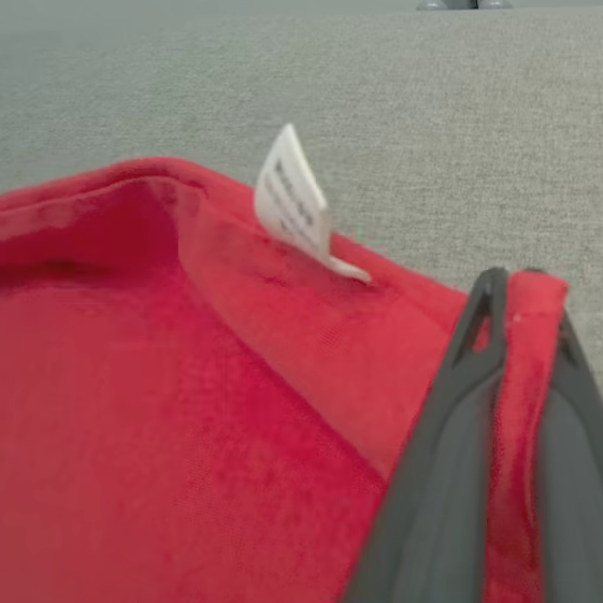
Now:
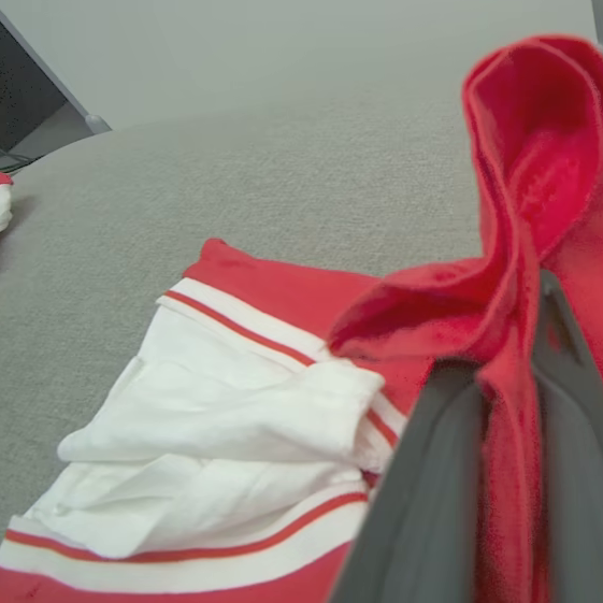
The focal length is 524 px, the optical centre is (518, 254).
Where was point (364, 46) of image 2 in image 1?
out of view
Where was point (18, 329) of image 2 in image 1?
out of view
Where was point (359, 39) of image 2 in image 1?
out of view
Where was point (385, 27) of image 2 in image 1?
out of view
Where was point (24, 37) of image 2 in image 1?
out of view
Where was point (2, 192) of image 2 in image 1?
out of view
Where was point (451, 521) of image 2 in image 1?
on the gripper
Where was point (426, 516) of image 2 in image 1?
on the gripper
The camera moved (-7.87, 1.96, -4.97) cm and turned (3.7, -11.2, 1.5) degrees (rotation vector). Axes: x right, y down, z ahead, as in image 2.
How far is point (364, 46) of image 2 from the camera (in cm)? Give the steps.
Match in image 1: out of view, so can't triangulate
Depth ~ 71.7 cm
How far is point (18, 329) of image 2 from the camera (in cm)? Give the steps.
Match in image 1: out of view, so can't triangulate
Depth ~ 29.4 cm
